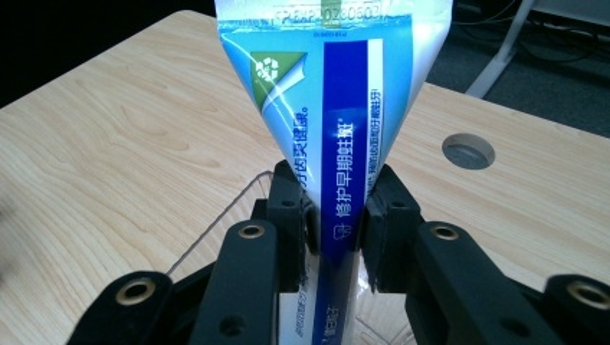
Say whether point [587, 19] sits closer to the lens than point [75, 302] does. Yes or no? No
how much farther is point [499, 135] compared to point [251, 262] ~25.7 cm
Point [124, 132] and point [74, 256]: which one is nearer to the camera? Point [74, 256]
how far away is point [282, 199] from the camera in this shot ~8.2 cm
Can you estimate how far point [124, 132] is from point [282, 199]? ~36.6 cm
